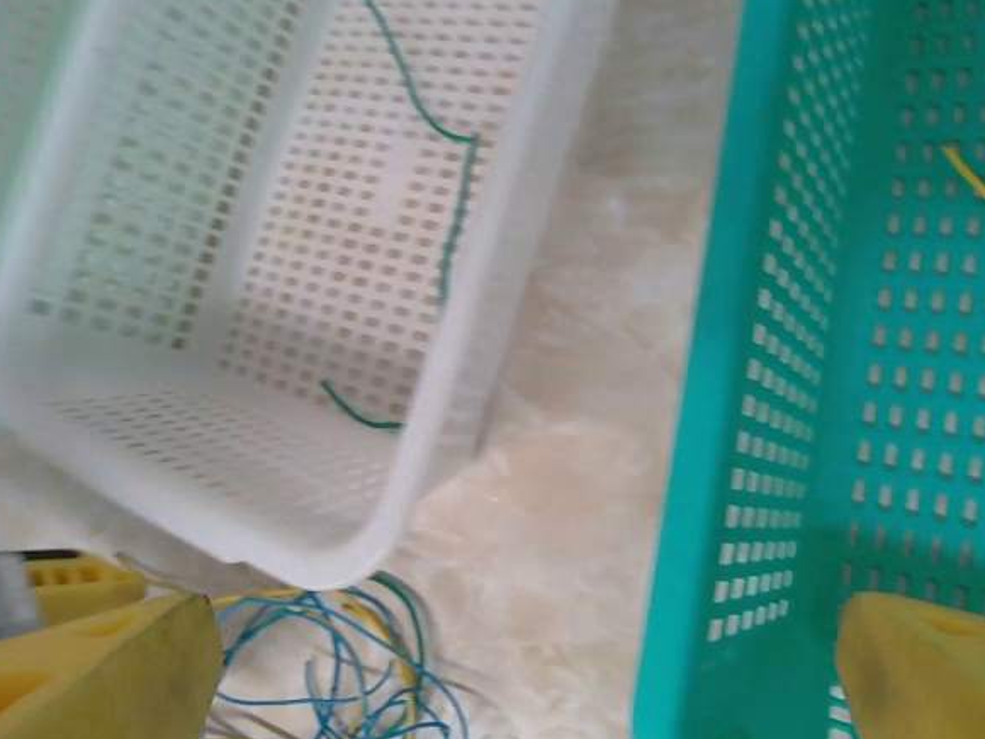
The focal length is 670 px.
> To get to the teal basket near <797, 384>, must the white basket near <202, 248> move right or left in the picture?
right
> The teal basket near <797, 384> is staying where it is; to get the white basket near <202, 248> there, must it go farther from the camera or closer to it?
closer
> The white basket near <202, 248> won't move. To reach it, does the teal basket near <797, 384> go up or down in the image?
up
